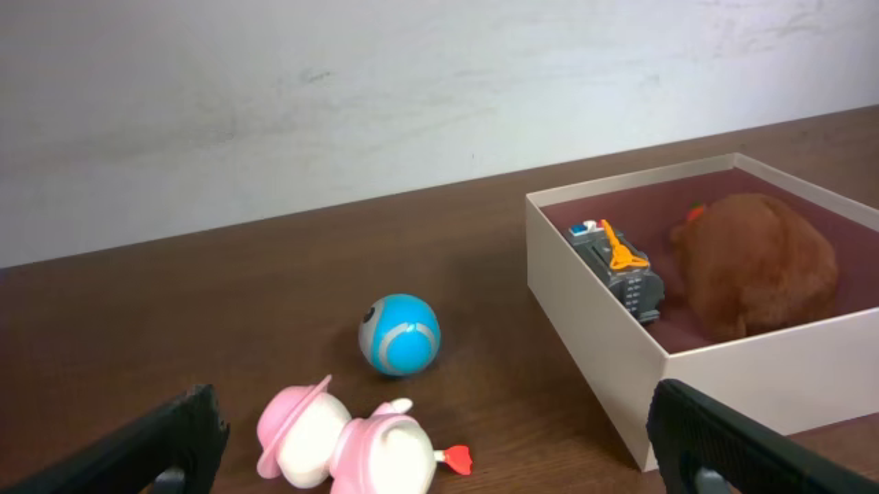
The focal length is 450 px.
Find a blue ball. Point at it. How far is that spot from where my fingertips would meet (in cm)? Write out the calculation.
Where the fingertips would meet: pixel (436, 406), depth ≈ 9.5 cm
Blue ball: pixel (401, 338), depth ≈ 30.4 cm
Forward = object depth − fingertip depth = 30.4 − 9.5 = 20.9 cm
Right of the fingertips ≈ -2.6 cm
Down from the fingertips ≈ 2.8 cm
Total distance = √(forward² + right² + down²) = √(20.9² + (-2.6)² + 2.8²) = 21.2 cm
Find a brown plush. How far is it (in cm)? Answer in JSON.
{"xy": [756, 258], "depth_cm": 29.7}
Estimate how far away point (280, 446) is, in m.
0.244
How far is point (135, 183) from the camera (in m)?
0.571
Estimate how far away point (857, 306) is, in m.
0.297
